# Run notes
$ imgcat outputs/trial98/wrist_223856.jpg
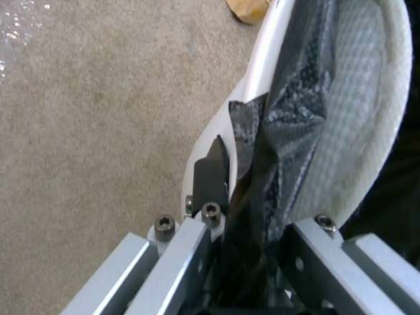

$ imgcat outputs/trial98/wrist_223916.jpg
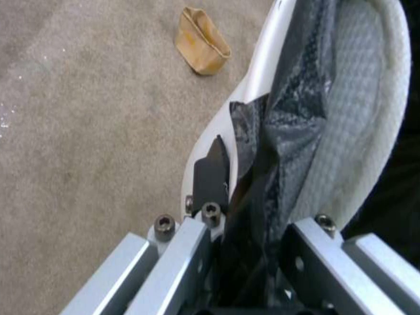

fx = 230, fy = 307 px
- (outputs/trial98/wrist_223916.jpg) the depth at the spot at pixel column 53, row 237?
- Approximately 366 millimeters
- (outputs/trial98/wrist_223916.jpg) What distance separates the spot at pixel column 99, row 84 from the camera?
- Approximately 524 millimeters
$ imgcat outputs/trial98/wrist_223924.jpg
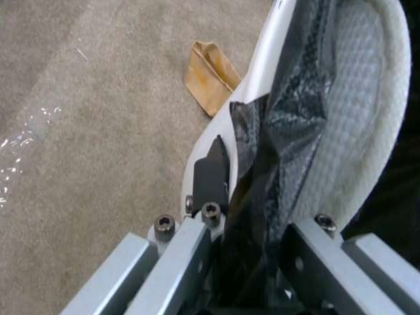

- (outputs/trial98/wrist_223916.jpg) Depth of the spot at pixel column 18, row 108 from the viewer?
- Approximately 421 millimeters
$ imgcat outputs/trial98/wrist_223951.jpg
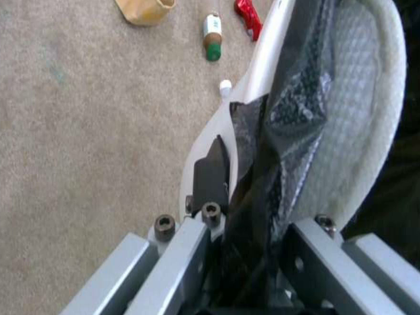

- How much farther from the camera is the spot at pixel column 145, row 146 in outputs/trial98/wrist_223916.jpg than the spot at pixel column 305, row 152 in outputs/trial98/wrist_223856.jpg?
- 421 millimeters
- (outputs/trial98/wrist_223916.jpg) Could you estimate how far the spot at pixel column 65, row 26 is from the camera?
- Approximately 545 millimeters
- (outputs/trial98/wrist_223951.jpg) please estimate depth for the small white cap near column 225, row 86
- Approximately 612 millimeters
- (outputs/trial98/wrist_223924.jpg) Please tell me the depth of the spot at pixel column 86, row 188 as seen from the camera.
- Approximately 414 millimeters
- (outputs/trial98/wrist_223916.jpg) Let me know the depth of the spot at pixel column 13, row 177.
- Approximately 375 millimeters
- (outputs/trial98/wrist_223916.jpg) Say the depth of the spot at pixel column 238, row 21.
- Approximately 931 millimeters
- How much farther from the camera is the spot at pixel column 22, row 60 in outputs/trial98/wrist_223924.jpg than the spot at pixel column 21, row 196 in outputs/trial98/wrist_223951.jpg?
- 134 millimeters
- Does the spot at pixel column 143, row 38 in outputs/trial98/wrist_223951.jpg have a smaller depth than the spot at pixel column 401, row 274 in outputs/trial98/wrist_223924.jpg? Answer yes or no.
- No
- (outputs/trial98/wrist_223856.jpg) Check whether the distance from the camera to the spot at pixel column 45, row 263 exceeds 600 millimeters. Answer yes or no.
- No
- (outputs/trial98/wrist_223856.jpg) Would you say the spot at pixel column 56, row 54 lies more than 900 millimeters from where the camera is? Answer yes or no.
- No
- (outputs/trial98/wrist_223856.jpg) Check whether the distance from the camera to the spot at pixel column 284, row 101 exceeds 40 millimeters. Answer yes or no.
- Yes
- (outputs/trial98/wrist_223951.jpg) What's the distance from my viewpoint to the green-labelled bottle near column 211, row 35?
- Approximately 618 millimeters
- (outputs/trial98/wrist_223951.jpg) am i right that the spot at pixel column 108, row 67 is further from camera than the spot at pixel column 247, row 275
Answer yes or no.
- Yes
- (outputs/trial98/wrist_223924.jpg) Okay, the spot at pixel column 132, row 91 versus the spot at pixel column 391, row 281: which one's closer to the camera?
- The spot at pixel column 391, row 281
